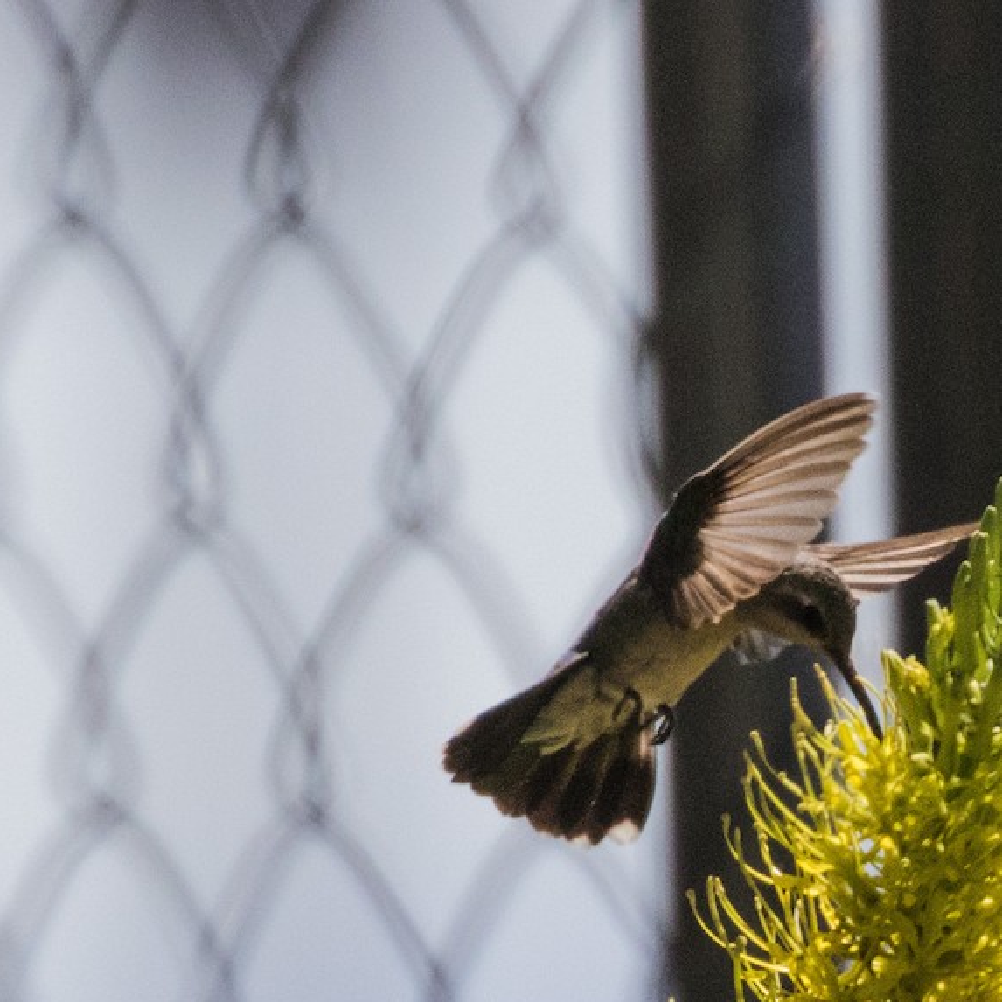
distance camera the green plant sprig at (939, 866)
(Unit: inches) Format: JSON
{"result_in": 18.8}

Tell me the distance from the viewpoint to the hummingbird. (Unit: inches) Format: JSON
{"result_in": 20.7}

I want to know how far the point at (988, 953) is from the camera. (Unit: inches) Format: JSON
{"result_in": 19.0}

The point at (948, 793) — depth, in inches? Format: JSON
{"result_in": 18.7}

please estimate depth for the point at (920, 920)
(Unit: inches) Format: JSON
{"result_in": 18.8}

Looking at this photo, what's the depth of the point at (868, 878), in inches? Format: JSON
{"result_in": 19.0}

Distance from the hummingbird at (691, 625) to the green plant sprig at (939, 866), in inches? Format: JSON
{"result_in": 3.0}

